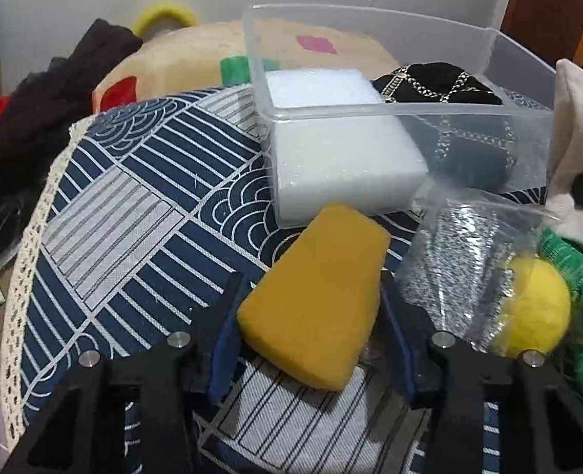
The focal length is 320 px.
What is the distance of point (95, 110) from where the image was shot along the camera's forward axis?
1.454ft

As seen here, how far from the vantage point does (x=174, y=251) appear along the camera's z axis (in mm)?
150

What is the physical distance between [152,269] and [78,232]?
0.057 m

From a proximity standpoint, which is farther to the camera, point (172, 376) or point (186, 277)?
point (186, 277)

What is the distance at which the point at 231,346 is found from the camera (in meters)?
0.090

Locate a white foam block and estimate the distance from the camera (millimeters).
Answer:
(338, 136), 114 millimeters

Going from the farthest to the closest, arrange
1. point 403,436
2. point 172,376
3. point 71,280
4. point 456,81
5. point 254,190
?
1. point 456,81
2. point 254,190
3. point 71,280
4. point 403,436
5. point 172,376

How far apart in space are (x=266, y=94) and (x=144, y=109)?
156 millimetres

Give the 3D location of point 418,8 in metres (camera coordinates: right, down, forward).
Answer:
(0.737, -1.323, 1.377)

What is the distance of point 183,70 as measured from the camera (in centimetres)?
44.2

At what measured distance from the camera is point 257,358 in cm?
12.0

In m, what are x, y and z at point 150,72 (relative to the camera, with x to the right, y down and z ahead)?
(-0.243, -0.266, 0.438)

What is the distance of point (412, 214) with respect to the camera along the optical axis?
0.569ft

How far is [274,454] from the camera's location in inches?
3.83

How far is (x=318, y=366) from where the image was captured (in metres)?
0.092

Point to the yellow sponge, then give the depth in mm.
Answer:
[312, 295], 105 mm

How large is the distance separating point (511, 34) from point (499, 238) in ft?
7.691

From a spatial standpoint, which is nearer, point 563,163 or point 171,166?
point 563,163

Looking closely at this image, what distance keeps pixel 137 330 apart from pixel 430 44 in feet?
1.015
